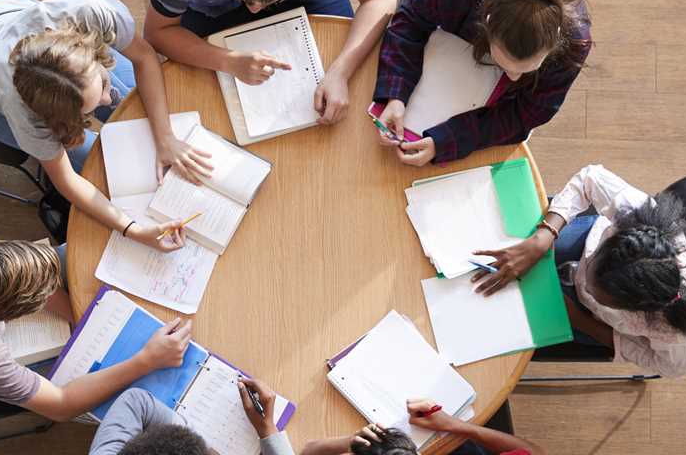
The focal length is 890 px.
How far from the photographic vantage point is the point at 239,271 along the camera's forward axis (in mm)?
2107

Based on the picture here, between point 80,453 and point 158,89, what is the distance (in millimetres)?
1284

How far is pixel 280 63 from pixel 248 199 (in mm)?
359

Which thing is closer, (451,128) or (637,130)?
(451,128)

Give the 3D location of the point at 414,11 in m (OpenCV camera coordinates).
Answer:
(0.17, -0.54, 2.24)

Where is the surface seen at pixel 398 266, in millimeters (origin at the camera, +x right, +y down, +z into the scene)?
(130, 93, 2134)

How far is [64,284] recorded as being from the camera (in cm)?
231

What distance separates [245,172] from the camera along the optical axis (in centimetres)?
214

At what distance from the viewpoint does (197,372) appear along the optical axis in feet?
6.73

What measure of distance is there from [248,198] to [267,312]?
28 cm

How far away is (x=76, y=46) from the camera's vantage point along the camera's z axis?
1.99m

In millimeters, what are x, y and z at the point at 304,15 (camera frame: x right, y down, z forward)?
(-100, -540, 2276)

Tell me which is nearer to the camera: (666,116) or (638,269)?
(638,269)

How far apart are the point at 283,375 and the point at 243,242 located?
331 millimetres

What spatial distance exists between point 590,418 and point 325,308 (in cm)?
127

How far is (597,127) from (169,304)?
1720 mm

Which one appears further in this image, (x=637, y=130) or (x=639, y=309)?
(x=637, y=130)

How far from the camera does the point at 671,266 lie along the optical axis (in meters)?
2.02

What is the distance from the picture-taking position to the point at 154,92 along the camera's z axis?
2.17m

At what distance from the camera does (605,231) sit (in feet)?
7.44

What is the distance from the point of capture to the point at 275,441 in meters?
1.96
